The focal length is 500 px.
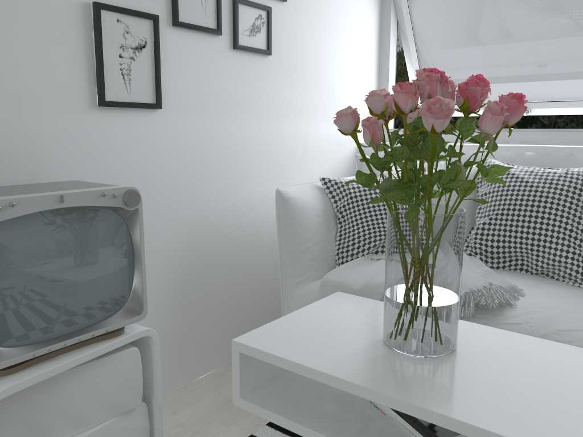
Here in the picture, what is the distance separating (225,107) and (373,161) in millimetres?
1079

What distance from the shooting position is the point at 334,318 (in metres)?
1.28

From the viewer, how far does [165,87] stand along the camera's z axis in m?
1.75

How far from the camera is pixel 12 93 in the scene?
4.47 ft

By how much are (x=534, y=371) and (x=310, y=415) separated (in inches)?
18.4

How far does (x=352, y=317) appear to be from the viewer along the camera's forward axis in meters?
1.30

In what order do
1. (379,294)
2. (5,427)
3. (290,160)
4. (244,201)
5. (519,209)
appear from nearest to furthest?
(5,427)
(379,294)
(519,209)
(244,201)
(290,160)

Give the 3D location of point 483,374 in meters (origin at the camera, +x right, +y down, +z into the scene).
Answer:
(0.38, 0.31, 1.00)

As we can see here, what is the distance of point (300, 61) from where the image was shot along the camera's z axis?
7.64ft

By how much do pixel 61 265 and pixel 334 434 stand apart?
693mm

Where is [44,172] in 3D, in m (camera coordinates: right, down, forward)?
(-0.71, -0.13, 1.46)

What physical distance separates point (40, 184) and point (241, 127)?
0.94 metres

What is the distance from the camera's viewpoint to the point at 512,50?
267cm

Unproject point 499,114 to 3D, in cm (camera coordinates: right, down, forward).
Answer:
(37, -18, 89)

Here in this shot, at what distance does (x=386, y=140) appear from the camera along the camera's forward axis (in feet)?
9.63

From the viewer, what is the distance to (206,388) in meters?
1.95

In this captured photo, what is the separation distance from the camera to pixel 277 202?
1950 millimetres

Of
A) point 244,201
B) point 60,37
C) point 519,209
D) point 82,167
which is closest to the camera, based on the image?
point 60,37

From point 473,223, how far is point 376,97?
1.26 meters

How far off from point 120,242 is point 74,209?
15cm

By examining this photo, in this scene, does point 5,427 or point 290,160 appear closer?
point 5,427

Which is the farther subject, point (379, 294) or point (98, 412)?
point (379, 294)

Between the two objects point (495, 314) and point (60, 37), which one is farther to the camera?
point (495, 314)
